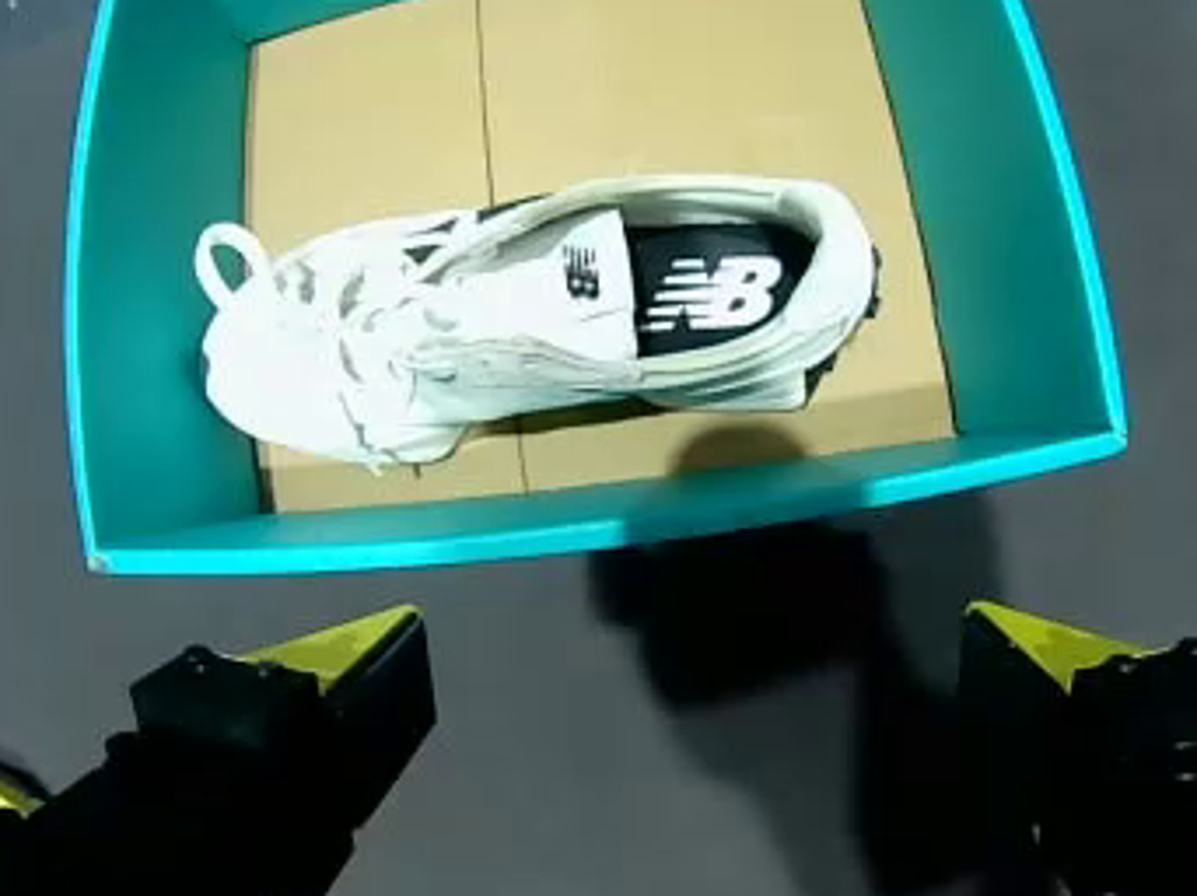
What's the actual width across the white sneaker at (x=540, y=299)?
0.07 m

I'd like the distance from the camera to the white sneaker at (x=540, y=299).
0.25 m

